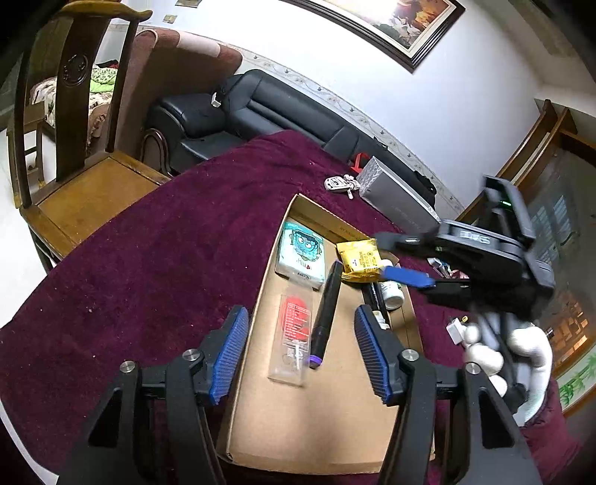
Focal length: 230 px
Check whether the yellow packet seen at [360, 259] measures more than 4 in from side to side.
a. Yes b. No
b

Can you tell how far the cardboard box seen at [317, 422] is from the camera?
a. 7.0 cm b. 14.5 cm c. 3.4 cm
b

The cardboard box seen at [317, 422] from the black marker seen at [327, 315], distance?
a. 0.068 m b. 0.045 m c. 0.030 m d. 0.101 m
d

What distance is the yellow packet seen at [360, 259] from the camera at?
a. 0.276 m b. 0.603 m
a

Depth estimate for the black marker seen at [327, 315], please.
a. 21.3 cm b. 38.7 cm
a

